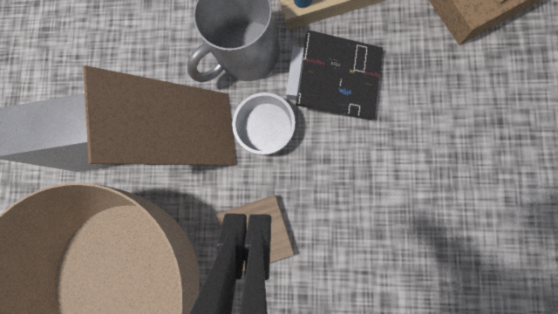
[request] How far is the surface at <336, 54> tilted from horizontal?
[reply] 17 degrees
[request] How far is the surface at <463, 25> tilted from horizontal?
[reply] 89 degrees
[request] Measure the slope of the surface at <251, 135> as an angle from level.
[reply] 0 degrees
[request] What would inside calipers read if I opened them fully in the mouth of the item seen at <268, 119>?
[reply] 5.8 cm
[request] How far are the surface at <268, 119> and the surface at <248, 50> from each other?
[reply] 8.8 cm
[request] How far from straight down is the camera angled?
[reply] 10 degrees
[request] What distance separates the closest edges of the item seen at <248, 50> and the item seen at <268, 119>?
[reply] 2.3 cm
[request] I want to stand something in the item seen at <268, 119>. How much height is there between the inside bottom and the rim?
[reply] 2.2 cm
